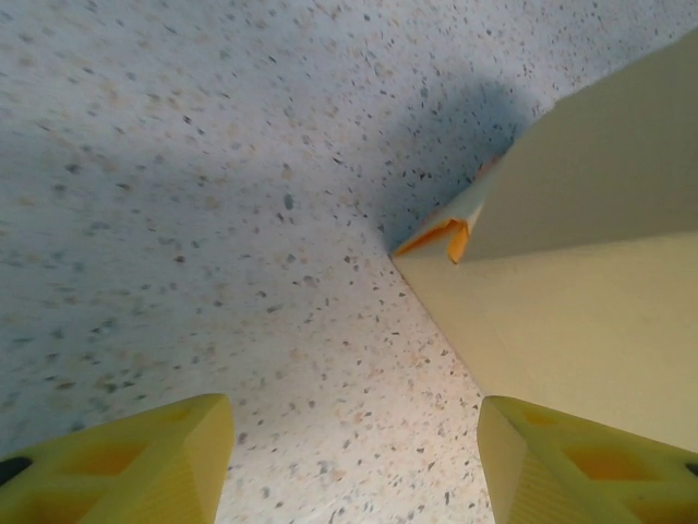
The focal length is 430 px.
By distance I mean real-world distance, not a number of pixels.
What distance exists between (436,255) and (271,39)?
9.9cm

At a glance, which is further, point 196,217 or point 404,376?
point 404,376

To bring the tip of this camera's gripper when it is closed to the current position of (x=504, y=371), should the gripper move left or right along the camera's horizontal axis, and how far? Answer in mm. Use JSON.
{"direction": "right", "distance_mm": 54}

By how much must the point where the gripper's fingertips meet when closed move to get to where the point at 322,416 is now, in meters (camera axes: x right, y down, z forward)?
(-0.010, 0.018, 0.049)

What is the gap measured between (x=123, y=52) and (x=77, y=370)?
9.6 centimetres

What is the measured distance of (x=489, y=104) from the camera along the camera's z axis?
0.205 m

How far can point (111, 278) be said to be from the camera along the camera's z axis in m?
0.120

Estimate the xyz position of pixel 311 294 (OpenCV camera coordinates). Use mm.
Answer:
(-13, 11, 147)

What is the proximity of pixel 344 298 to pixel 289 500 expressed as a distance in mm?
67

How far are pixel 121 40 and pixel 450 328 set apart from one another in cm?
14.8

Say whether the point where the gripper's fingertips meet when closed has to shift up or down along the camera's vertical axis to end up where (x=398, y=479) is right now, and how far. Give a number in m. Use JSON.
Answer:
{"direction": "down", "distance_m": 0.044}

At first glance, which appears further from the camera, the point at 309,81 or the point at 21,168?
the point at 309,81

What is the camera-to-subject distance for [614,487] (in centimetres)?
5.7

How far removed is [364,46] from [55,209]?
130 millimetres

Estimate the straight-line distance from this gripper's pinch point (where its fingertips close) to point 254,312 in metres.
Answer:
0.057

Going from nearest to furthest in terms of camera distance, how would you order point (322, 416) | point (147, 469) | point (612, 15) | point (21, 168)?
1. point (147, 469)
2. point (21, 168)
3. point (322, 416)
4. point (612, 15)

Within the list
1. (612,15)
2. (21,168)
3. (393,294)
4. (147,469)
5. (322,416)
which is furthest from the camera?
(612,15)

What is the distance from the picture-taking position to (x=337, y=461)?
0.142m

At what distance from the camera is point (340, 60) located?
16.9cm

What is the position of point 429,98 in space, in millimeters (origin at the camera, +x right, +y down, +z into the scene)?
(36, -72, 187)

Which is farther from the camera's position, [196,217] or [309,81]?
[309,81]

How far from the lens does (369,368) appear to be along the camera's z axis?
15.3cm

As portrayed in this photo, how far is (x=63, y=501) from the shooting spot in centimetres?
5.9

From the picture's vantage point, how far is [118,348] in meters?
0.118

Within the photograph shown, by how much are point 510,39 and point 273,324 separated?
0.637 ft

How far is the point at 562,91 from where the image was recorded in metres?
0.236

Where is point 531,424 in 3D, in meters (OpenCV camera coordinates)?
(0.033, 0.029, 0.075)
